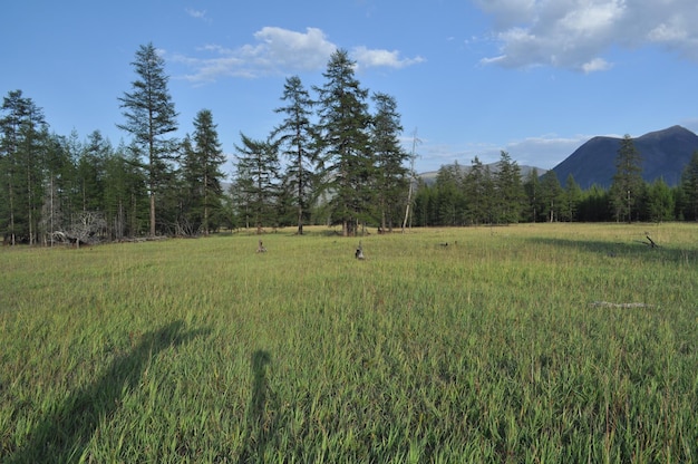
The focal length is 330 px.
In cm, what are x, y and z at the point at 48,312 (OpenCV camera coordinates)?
(-470, 126, 523)

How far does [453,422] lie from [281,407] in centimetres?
123

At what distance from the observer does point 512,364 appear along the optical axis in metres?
3.21

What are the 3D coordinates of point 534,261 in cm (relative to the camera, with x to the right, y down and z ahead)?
(573, 91, 1032)

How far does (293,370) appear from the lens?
3051mm

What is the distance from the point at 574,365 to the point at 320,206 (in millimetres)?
25268

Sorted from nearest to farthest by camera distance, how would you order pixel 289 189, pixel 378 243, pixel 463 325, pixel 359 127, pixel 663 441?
pixel 663 441 → pixel 463 325 → pixel 378 243 → pixel 359 127 → pixel 289 189

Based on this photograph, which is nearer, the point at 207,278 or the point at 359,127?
the point at 207,278

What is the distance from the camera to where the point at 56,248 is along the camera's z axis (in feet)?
66.3

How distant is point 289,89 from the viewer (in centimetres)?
3294

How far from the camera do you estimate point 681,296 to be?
589 cm

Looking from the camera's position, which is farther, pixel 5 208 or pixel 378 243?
pixel 5 208

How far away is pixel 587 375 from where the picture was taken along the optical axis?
2.91 meters

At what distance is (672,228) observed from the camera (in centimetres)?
3098

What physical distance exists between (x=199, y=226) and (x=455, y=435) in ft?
144

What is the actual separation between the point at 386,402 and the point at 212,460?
4.13 ft

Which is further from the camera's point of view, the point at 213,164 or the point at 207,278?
the point at 213,164

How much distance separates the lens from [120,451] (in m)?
2.03

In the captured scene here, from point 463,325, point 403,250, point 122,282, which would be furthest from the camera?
point 403,250

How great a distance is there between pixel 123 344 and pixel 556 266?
10.1 meters

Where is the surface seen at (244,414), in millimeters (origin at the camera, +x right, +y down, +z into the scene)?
(-735, 1286, 2357)

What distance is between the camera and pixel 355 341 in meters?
3.91

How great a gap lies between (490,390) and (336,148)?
2649cm
